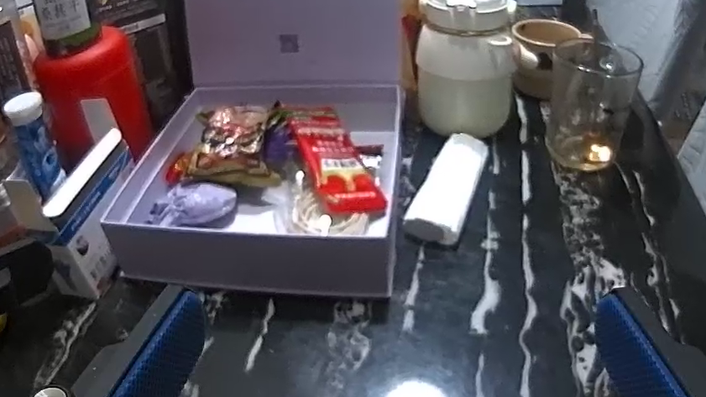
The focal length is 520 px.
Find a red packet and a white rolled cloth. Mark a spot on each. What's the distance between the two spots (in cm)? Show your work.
Red packet: pixel (340, 169), depth ≈ 42.6 cm
White rolled cloth: pixel (449, 186), depth ≈ 43.1 cm
Offset across the image ≈ 9.2 cm
Depth offset = 43.1 − 42.6 = 0.5 cm
Straight-line distance = √(offset across the image² + depth offset²) = √(9.2² + 0.5²) = 9.2 cm
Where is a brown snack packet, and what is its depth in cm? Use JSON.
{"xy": [235, 144], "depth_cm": 42.0}
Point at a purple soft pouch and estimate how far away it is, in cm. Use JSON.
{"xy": [197, 205], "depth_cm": 39.8}
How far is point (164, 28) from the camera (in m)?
0.499
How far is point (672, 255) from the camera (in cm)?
37.7
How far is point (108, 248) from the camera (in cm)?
36.3
